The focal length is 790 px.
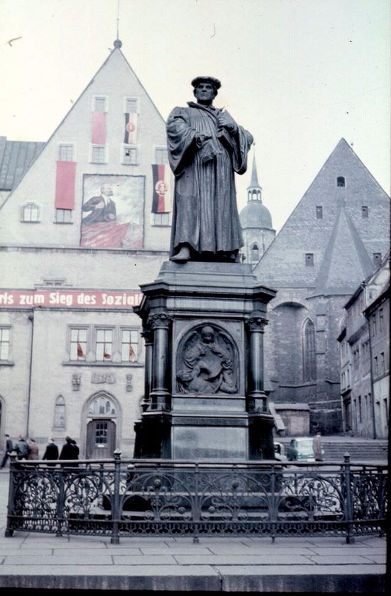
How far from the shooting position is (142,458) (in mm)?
9141

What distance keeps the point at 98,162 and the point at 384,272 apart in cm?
1729

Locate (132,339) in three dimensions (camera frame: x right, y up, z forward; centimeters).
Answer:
(-313, -206, 3934)

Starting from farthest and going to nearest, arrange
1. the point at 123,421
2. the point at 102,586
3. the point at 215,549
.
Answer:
1. the point at 123,421
2. the point at 215,549
3. the point at 102,586

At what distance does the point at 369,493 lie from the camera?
812cm

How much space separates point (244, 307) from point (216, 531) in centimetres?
292

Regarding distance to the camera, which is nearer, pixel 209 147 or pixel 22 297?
pixel 209 147

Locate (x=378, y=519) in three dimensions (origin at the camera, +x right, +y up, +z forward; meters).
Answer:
(1.86, -2.26, 8.09)

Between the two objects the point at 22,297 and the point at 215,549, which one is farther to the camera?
the point at 22,297

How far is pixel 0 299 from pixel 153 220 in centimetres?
880

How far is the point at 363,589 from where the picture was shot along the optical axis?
6.03 metres

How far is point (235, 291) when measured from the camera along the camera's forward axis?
959 cm

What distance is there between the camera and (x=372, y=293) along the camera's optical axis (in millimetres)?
47188

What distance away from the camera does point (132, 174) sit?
42094mm

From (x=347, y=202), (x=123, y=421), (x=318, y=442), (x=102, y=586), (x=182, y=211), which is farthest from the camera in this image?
(x=347, y=202)

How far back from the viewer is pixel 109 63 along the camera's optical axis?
4341 centimetres

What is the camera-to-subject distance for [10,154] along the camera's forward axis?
52156mm

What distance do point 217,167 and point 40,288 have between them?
30.1m

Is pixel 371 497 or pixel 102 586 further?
pixel 371 497

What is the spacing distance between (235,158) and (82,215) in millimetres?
32021

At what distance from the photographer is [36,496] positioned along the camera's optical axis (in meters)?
8.22

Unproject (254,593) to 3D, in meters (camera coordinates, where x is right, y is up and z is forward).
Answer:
(0.44, -2.21, 5.96)

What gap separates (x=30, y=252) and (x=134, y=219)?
5672mm
